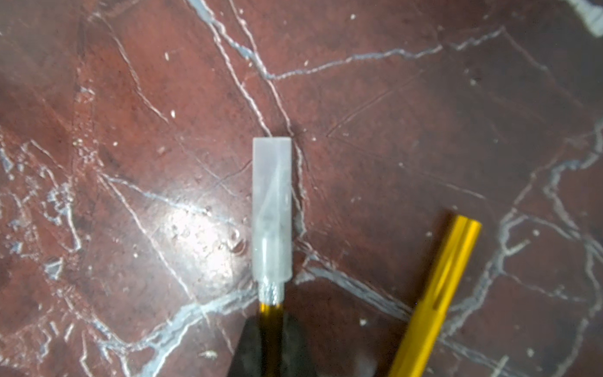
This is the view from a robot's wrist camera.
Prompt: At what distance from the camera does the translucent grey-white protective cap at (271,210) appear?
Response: 9.4 cm

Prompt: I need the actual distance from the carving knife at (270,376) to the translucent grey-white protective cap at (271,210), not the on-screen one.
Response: 4.9 cm

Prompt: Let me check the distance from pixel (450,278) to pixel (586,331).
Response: 4.2 cm

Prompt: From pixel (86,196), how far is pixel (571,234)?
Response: 15.6 cm

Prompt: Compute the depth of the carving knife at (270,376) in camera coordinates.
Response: 9.7 cm

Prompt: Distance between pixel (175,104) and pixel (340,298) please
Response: 8.1 cm

